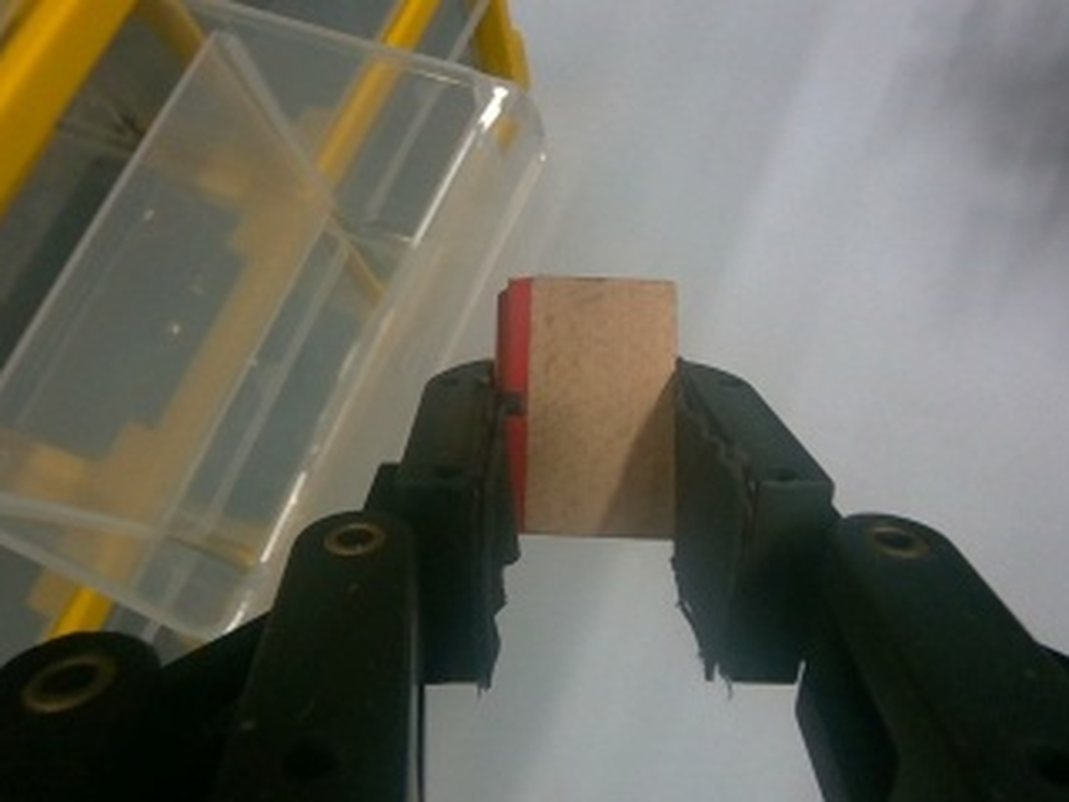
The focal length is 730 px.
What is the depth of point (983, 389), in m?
0.304
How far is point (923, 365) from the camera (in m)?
0.311
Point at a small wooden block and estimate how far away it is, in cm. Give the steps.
Pixel: (599, 482)
Edge pixels: (525, 405), (672, 408)
Apparent size = √((672 - 525)² + (408 - 405)²) = 147 px
Physical size ≈ 1.8 cm
Depth = focal length × physical size / apparent size = 730 × 1.8 / 147 = 8.9 cm
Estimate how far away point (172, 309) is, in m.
0.176
